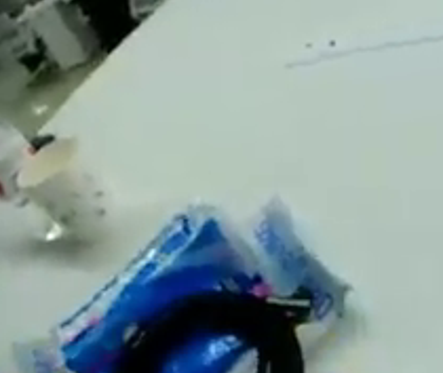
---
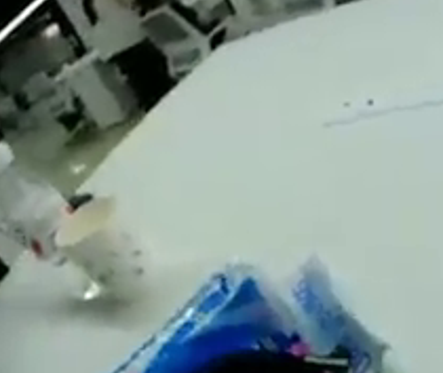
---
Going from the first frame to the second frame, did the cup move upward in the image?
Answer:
no
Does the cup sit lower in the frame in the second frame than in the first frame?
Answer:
yes
